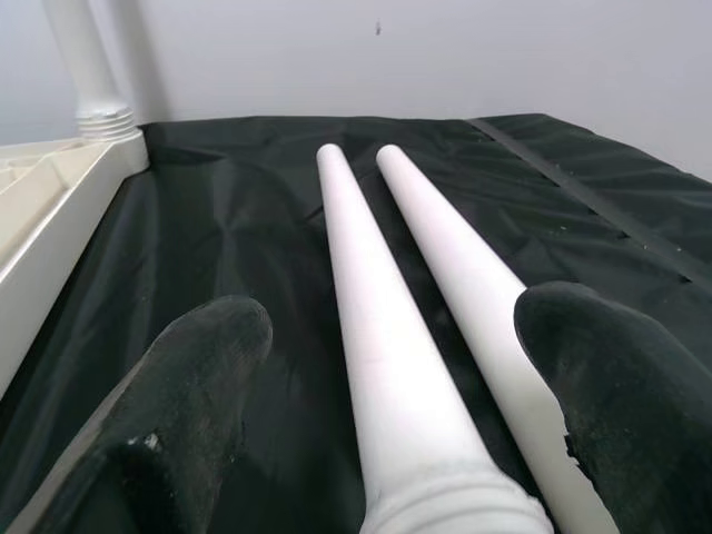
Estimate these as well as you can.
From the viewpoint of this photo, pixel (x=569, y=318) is 3 in away.
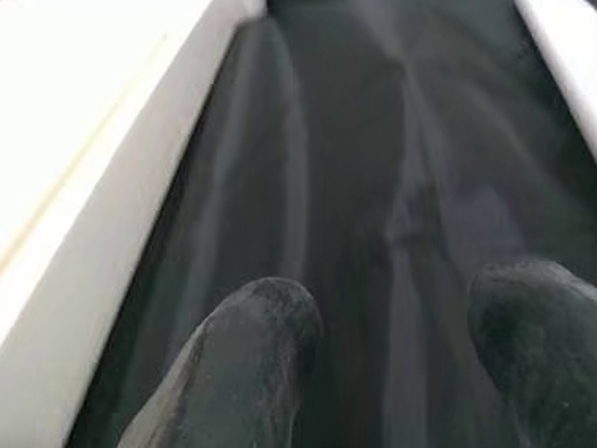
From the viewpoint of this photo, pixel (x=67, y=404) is 6 in away.
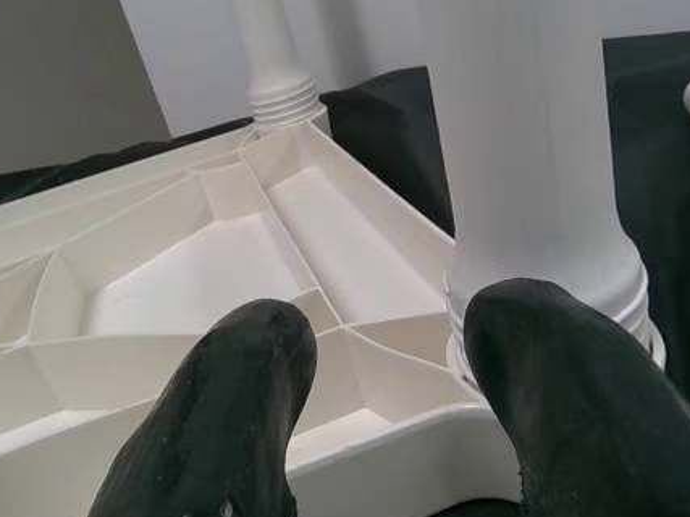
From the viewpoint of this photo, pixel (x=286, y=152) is 15 in away.
